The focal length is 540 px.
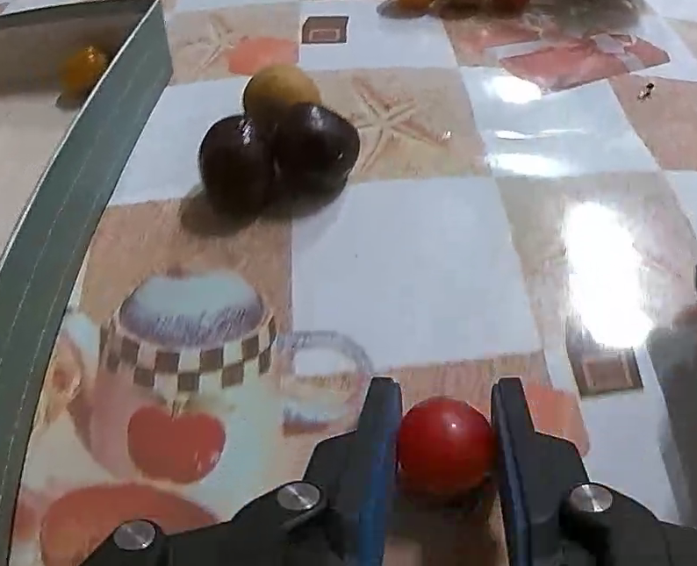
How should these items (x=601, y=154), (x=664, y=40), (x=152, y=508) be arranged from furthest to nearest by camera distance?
(x=664, y=40)
(x=601, y=154)
(x=152, y=508)

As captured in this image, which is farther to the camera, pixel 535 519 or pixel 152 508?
pixel 152 508

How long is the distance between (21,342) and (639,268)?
0.589 feet

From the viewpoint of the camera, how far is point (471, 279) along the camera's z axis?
0.15 metres

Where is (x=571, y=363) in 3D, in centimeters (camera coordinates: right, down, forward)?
(5.9, 2.2, 13.5)

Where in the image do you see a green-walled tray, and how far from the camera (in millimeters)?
[91, 218], 160 millimeters

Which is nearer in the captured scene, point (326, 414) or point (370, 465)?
point (370, 465)

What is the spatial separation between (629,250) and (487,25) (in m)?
0.13

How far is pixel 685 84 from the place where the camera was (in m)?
0.20

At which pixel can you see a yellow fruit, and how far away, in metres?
[280,91], 0.166 metres

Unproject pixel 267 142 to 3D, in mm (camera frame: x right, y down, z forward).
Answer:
(-25, -41, 156)

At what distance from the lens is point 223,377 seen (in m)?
0.14

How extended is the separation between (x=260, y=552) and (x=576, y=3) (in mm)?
286

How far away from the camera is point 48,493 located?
0.12 metres

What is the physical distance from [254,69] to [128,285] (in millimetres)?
105

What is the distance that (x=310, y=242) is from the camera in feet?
0.52

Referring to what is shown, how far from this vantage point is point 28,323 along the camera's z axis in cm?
12.6

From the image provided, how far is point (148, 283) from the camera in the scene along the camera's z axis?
153mm

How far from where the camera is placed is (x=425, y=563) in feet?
0.36

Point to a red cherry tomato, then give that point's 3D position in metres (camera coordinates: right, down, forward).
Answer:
(444, 444), at (0.019, 0.033, 0.106)
